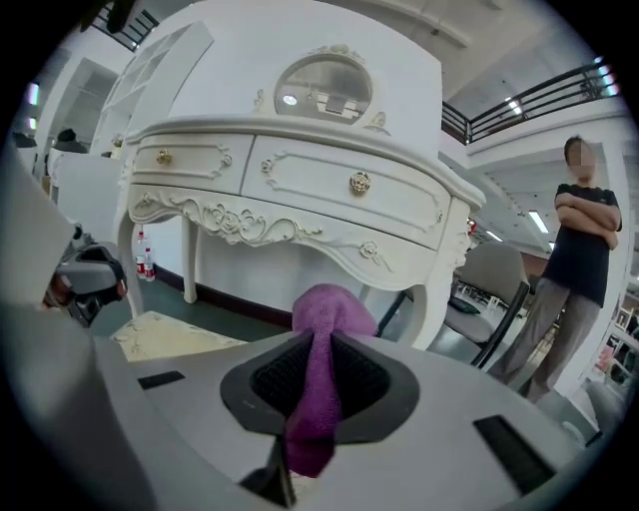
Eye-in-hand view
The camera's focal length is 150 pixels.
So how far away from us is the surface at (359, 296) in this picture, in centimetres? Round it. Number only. 74
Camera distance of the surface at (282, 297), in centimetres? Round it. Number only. 77
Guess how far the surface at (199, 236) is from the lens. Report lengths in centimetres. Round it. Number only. 67
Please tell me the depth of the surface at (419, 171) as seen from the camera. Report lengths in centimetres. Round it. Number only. 21
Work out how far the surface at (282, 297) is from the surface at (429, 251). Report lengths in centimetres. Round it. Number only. 70
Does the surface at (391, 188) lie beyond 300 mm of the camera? no
